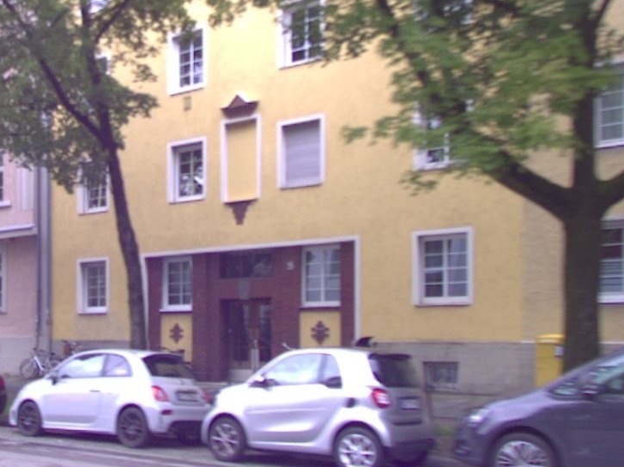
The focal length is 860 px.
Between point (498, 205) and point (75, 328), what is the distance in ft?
43.3

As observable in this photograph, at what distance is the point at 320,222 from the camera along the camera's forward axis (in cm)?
2198

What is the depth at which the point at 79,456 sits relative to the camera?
1140 cm

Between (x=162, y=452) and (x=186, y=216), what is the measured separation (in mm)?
12635

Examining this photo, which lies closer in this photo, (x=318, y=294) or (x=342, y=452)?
(x=342, y=452)

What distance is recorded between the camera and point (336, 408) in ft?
34.3

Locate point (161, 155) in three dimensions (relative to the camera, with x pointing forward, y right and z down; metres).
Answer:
(24.81, -4.36, -2.22)

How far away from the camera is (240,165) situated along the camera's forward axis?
2351 centimetres

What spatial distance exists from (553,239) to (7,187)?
57.9 ft

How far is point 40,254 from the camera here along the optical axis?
27.0 meters

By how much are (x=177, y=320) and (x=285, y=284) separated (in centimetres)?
369

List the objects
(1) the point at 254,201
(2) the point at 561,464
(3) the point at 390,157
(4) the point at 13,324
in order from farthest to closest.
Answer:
(4) the point at 13,324 > (1) the point at 254,201 > (3) the point at 390,157 > (2) the point at 561,464

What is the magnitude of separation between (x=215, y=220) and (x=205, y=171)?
1.40 metres

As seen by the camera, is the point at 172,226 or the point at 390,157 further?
the point at 172,226

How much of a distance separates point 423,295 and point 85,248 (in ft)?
35.8

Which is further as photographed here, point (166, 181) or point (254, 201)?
point (166, 181)

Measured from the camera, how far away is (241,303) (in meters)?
23.7

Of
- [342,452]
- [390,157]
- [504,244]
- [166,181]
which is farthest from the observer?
[166,181]

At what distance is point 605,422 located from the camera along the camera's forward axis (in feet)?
29.6

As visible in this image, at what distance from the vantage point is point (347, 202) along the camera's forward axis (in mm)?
21687

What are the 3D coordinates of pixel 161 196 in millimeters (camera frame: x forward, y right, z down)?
(24642, -4326, -1076)

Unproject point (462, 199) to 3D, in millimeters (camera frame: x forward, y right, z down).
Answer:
(20307, 3216, -712)

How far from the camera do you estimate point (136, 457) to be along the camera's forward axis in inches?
451
